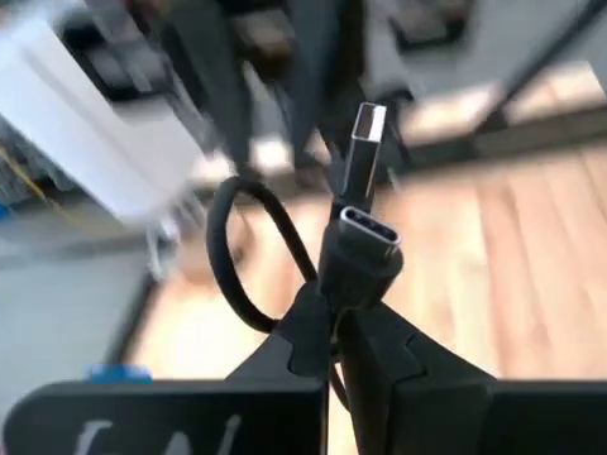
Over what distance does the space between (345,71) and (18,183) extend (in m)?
3.77

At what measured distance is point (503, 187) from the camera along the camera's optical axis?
0.57 m

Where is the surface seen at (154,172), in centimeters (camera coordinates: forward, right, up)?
(52.1, -19.0, 7.0)

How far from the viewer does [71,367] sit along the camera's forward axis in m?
2.00

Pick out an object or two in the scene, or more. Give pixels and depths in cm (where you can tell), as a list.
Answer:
- USB-C plug [348, 281]: 9.0 cm
- silver USB-A plug [368, 127]
- short black USB cable [361, 240]

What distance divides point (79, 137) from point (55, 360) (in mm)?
2081

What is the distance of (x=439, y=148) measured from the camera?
0.65 meters

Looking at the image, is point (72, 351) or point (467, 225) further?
point (72, 351)

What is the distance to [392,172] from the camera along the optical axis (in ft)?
2.15

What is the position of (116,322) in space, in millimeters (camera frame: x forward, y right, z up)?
(2090, -965, -494)

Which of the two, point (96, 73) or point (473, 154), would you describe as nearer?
point (96, 73)

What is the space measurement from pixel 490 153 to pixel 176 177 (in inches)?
17.81

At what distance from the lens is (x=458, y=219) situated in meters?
0.57

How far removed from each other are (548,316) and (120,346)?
0.59m

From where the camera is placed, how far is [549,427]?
0.04 metres

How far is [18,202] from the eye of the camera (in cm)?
336.0

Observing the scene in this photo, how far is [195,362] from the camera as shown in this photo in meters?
0.58

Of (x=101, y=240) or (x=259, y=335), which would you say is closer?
(x=259, y=335)
